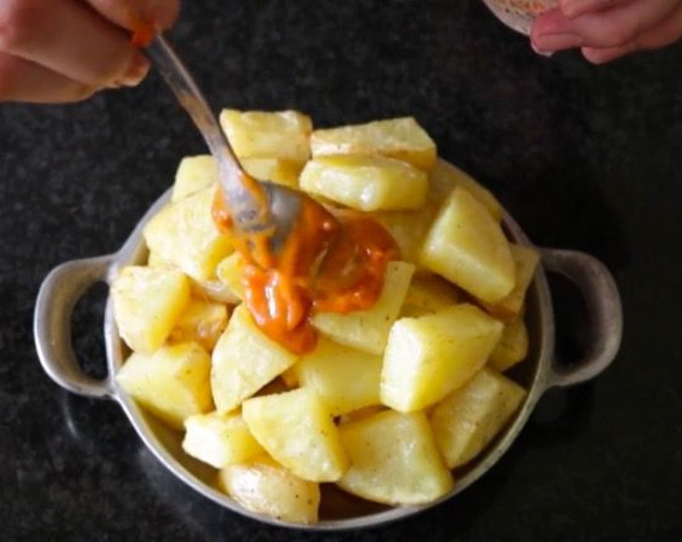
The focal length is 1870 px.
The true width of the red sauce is 2.4 inches.
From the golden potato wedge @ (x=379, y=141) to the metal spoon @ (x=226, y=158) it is 3.0 inches.
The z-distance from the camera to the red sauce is 26.4 inches.
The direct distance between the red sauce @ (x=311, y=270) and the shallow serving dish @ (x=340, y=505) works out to 3.5 inches.
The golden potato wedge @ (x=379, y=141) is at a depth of 27.9 inches.
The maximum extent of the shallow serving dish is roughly 8.3 inches.
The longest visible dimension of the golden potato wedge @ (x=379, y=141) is 1.9 inches.
